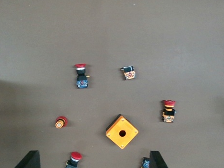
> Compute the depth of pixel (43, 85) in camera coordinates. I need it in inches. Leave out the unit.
24.6
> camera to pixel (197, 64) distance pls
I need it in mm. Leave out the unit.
662
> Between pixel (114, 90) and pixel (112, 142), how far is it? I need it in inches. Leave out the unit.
7.3
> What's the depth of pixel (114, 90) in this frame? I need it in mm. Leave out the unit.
643
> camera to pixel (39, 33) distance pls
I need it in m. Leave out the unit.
0.619
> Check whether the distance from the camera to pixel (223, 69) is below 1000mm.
yes
